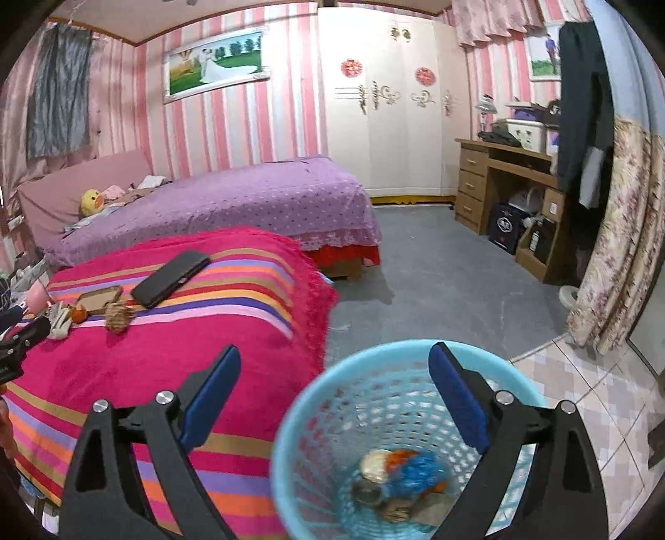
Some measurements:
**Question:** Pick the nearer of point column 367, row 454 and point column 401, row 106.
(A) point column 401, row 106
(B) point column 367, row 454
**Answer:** B

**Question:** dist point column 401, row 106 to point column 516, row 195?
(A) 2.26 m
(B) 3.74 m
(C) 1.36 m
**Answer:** C

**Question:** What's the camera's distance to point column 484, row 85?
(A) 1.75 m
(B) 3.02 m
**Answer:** A

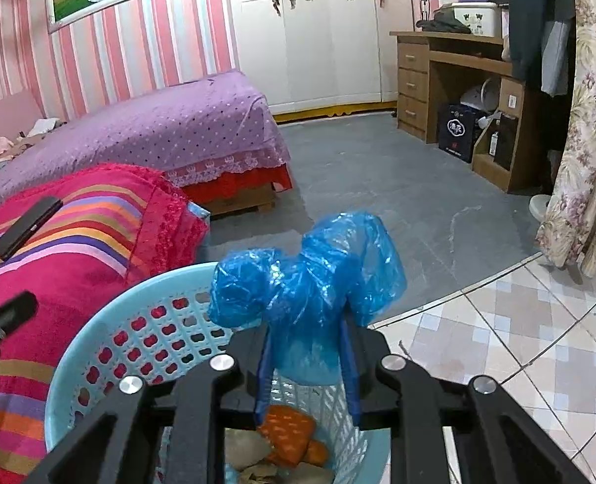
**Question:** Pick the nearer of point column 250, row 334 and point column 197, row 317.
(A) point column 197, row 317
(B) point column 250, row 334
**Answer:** B

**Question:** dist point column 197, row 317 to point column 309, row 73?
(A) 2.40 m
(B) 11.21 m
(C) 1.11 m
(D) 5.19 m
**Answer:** A

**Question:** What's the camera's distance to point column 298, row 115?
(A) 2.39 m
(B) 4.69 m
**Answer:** A

